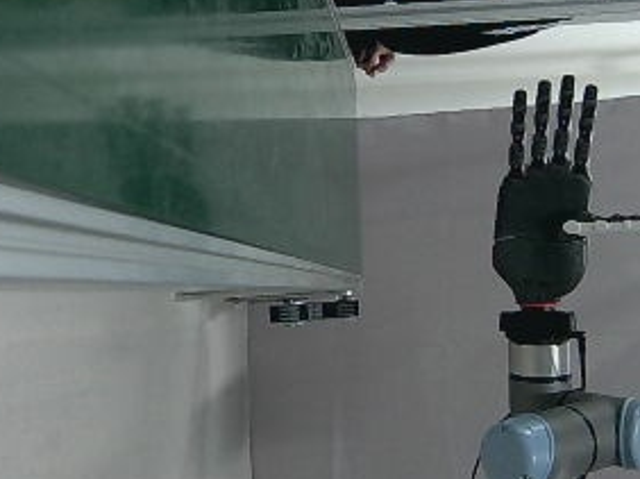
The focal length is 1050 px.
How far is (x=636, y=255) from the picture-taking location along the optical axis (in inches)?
62.66

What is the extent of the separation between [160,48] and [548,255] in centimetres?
95.9

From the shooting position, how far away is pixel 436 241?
1646 millimetres

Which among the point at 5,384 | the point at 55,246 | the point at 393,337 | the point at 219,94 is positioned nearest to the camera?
the point at 55,246

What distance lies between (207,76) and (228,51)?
0.057 m

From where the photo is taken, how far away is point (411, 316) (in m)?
1.645

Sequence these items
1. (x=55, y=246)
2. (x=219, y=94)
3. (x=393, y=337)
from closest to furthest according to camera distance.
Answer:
(x=55, y=246)
(x=219, y=94)
(x=393, y=337)

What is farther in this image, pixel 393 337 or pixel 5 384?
pixel 393 337

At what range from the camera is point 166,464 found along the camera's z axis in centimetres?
115.1

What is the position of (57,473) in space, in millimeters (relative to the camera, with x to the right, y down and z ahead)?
(-199, 177, 826)

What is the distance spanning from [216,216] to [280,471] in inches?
50.90

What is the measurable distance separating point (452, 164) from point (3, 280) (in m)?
1.464

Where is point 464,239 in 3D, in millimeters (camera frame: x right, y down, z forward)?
(227, 0, 1642)

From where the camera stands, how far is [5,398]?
0.731 metres

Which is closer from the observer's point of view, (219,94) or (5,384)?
(219,94)

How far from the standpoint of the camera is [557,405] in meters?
1.212

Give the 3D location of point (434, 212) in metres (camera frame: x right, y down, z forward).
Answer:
(0.181, -0.043, 1.650)

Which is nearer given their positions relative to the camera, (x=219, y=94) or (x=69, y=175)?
(x=69, y=175)

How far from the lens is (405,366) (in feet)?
5.386

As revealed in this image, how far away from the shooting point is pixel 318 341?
5.461ft

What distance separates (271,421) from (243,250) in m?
1.207

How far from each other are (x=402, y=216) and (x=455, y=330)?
0.194 metres

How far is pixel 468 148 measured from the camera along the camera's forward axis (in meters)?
1.649
